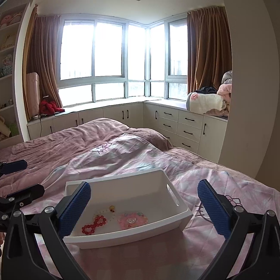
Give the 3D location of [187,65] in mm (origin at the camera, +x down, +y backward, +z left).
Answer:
(-1285, -1902, -785)

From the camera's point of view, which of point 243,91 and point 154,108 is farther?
point 154,108

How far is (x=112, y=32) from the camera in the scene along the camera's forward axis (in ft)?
6.229

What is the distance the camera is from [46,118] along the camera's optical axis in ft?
4.453

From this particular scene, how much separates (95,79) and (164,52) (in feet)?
4.653

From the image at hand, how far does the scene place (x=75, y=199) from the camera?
0.274 feet

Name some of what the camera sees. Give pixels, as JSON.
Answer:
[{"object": "red bracelet", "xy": [93, 224]}]

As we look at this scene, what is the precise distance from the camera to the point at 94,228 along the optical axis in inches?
11.53

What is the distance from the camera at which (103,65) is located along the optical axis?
2.098 metres

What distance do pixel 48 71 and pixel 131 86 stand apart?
66.87 inches

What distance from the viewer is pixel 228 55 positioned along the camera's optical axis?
1.216 m

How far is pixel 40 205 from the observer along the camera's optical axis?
31.3 cm

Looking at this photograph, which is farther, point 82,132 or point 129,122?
point 129,122

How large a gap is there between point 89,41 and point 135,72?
3.894 ft

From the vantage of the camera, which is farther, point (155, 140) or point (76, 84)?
point (76, 84)

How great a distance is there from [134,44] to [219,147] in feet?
8.300

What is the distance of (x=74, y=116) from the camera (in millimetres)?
1529

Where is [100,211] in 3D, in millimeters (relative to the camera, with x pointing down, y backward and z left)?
(216, -351, 125)
